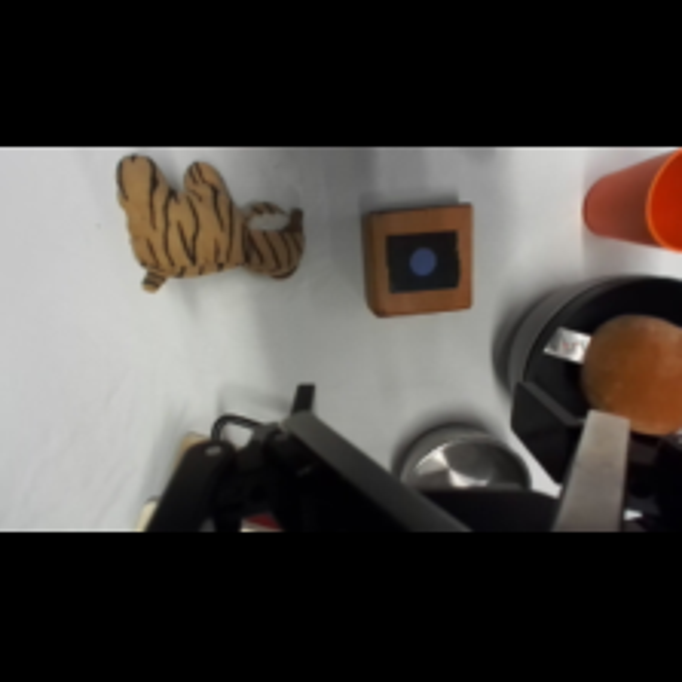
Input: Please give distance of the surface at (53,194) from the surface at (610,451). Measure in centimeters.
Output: 40.5 cm
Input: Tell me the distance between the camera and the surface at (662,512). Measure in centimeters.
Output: 10.2 cm
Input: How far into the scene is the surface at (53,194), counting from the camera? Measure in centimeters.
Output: 30.9 cm
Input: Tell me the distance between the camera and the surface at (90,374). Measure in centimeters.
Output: 35.2 cm
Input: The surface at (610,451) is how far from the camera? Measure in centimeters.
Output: 9.2 cm
